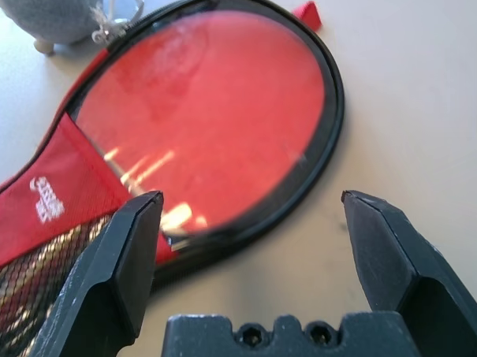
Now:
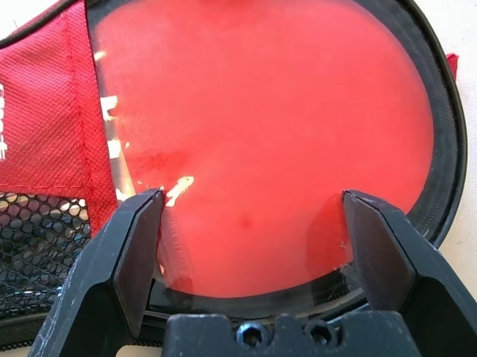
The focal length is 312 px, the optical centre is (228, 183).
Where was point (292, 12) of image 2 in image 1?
[232, 44]
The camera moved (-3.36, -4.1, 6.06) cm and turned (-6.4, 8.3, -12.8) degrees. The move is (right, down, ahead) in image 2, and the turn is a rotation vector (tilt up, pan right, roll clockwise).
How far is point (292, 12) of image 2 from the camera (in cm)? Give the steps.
In image 1: (232, 44)
Lens distortion: small
Without the rotation = (232, 44) rotated by (6.4, -8.3, 12.8) degrees = (223, -1)
Shift in x = 223 − 292 = -69 px
Pixels from centre = 223 − 228 = -5 px
Depth = (focal length × move right − pixels from centre × move ahead) / shift = (312 × (-3.36) − (-5) × 6.06) / (-69) = (-1048.32 − (-30.3)) / (-69) = -1018.02 / (-69) = 14.8 cm
